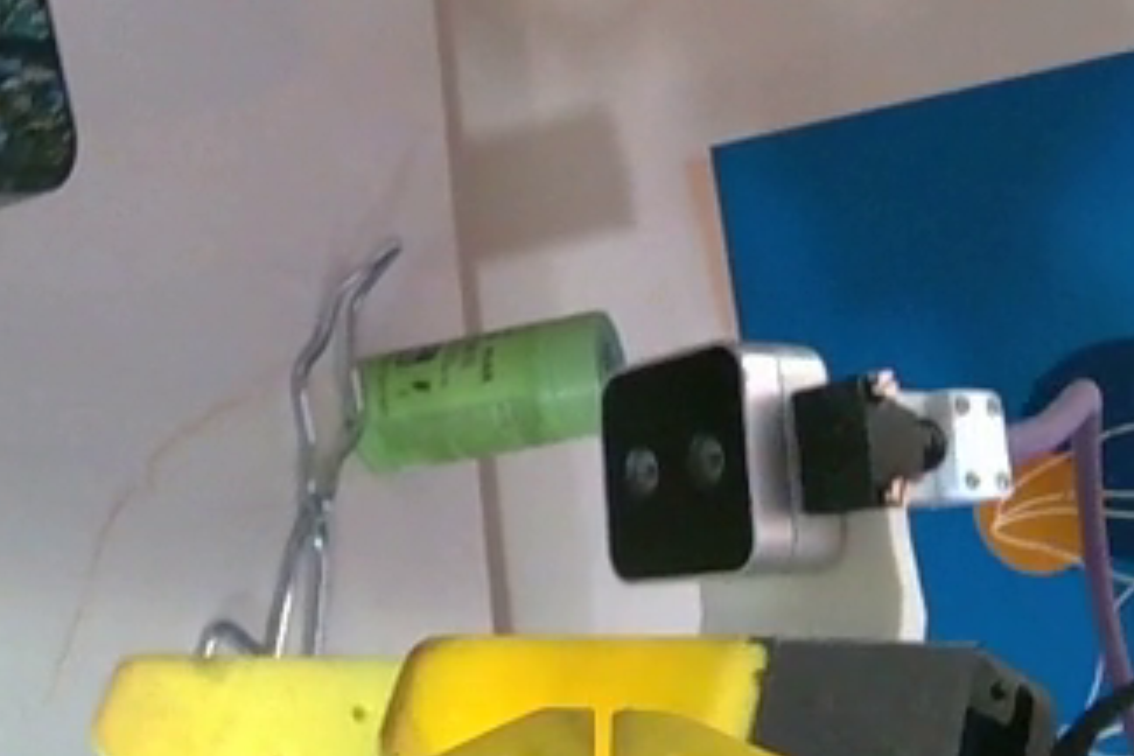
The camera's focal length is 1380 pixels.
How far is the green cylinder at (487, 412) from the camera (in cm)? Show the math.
True size ≈ 4.8 cm
Edge pixels: (473, 337), (496, 454)
Size in the image = sqrt((496 - 473)^2 + (454 - 337)^2) = 119 px
Depth = focal length * true size / size in the image = 1380 * 4.8 / 119 = 55.7 cm
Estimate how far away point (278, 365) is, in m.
0.516
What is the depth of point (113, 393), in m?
0.416
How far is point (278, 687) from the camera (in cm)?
23.0
